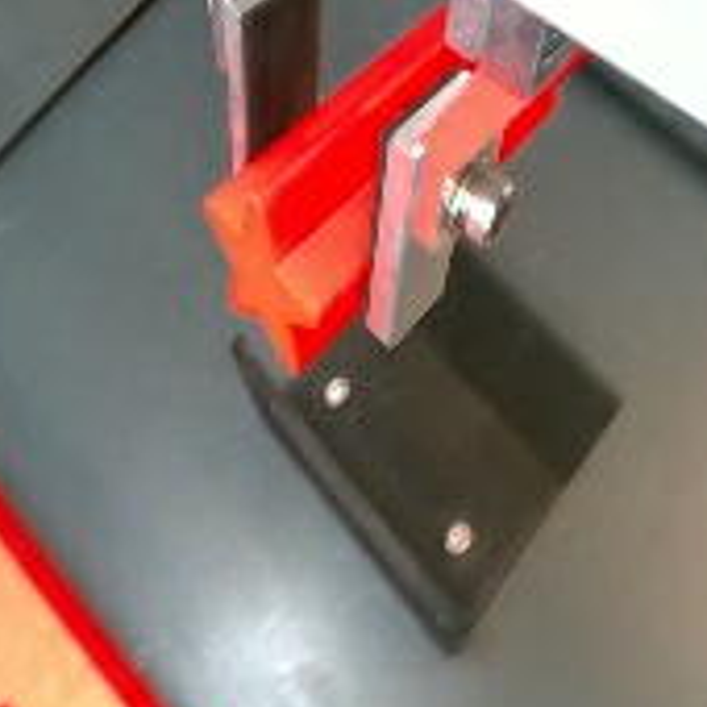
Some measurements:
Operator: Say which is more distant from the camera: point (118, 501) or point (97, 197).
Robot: Point (97, 197).
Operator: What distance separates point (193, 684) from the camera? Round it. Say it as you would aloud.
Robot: Twenty-nine centimetres.
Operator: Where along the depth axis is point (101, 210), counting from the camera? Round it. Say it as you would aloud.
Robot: Thirty-six centimetres.
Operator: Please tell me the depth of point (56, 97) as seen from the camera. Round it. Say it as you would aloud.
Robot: Thirty-nine centimetres.
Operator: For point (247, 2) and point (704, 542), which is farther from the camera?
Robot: Point (704, 542).
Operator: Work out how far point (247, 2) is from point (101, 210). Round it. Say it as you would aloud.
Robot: Twenty-seven centimetres.
